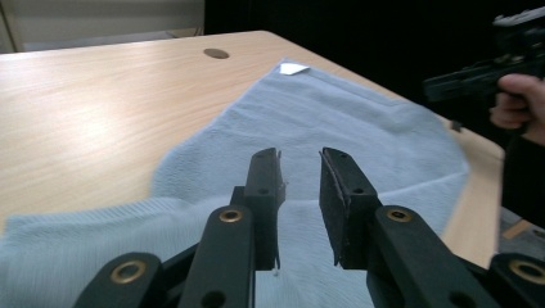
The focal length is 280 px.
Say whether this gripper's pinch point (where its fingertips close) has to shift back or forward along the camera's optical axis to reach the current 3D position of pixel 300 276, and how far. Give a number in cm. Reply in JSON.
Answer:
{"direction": "forward", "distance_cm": 11.6}

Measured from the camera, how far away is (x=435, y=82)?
0.422 m

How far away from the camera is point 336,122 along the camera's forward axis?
442 millimetres

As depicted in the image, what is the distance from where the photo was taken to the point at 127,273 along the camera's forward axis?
0.055 metres

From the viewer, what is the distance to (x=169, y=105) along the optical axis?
1.206ft

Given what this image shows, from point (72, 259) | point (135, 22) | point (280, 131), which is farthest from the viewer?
point (135, 22)

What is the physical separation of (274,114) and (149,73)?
0.198 m

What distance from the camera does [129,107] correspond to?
1.133 ft

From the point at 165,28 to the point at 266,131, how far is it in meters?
1.662

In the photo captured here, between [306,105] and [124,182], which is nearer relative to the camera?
[124,182]

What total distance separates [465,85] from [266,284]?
39.1 centimetres

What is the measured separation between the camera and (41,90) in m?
0.328

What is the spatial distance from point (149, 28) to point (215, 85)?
1.485 metres

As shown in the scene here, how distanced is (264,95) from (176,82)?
13.6 centimetres

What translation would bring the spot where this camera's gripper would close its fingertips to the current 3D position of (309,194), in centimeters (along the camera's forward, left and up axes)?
(19.1, -3.0, -3.6)

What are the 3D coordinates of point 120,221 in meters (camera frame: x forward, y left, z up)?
(0.228, 0.125, -0.055)

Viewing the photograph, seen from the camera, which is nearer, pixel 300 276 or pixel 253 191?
pixel 253 191

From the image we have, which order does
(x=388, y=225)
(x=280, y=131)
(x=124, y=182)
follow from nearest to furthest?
(x=388, y=225)
(x=124, y=182)
(x=280, y=131)

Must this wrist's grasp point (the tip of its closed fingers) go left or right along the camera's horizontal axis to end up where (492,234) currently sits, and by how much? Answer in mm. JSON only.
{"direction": "right", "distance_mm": 250}

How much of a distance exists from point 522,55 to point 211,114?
42.6 cm

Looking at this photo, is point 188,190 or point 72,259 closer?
point 72,259

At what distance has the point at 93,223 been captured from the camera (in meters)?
0.221

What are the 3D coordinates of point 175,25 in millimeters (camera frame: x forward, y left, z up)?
(1750, 613, 817)

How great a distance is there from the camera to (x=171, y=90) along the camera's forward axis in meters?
0.398

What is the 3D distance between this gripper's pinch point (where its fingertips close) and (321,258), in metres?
0.161

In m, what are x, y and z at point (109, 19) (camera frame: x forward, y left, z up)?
(1.426, 0.839, 0.694)

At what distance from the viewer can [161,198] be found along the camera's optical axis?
0.254 meters
